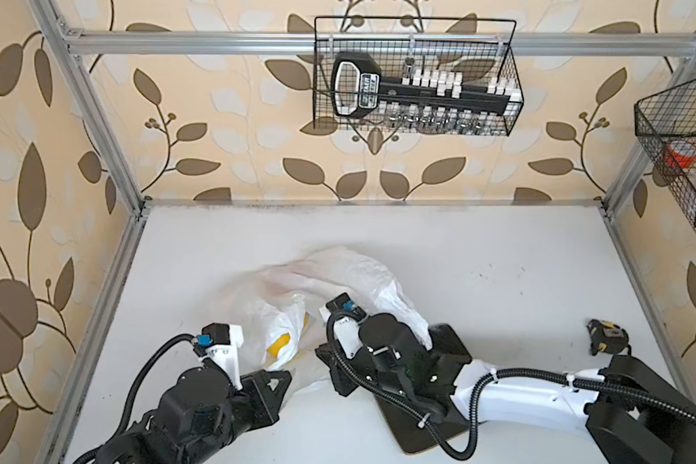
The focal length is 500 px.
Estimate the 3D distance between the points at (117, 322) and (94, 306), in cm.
11.7
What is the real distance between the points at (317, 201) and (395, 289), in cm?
55.5
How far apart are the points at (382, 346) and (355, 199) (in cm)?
66.4
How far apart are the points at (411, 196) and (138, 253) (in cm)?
66.6
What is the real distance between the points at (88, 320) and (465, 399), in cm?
85.3
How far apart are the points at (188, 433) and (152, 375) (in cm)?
17.8
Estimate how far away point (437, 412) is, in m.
0.632
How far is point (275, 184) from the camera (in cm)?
122.6
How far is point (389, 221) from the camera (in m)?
1.257
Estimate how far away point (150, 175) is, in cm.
121.6
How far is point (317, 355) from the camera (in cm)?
83.3
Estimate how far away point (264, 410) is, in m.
0.622
